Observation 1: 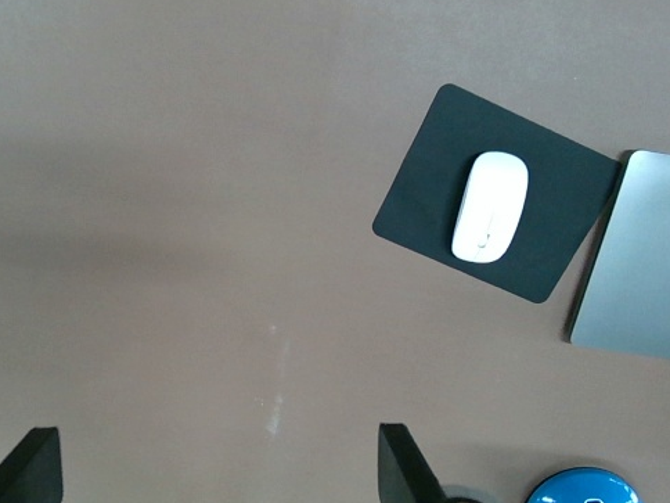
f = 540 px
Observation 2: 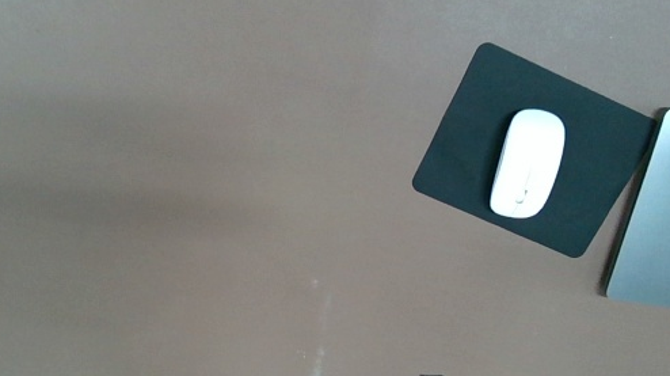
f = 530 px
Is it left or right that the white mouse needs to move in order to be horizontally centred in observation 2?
left
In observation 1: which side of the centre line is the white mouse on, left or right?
right
